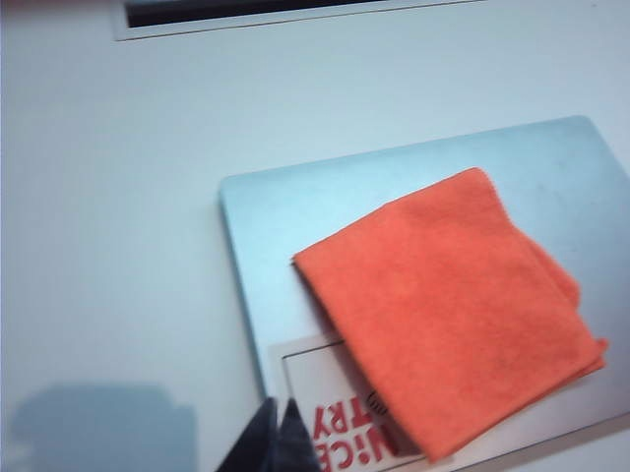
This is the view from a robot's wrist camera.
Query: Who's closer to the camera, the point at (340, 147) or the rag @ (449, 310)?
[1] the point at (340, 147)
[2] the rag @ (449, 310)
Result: [2]
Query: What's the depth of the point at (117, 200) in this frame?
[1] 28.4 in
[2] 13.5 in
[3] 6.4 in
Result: [2]
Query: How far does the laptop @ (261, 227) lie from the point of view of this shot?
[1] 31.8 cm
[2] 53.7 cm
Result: [1]
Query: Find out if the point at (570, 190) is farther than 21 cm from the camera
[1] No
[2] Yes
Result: [2]
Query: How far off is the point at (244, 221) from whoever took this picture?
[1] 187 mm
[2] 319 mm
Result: [2]
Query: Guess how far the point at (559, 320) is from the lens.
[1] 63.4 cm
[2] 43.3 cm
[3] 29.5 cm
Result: [3]
